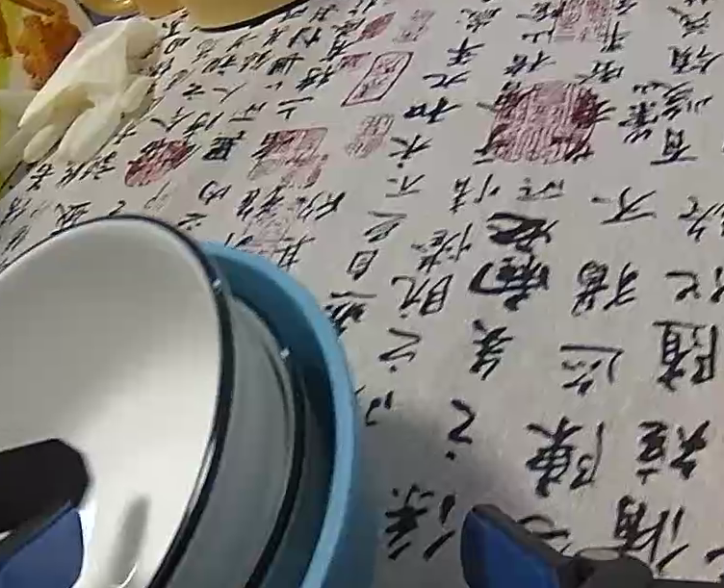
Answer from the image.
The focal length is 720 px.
Measured in 3D, the distance from the spot at (605, 81) to the spot at (306, 117) is 6 inches.
Measured in 3D, the distance from the spot at (246, 539) to the spot at (327, 295) is 6 inches.
Measured in 3D, the distance from the spot at (413, 536) to the spot at (354, 221) is 5 inches.
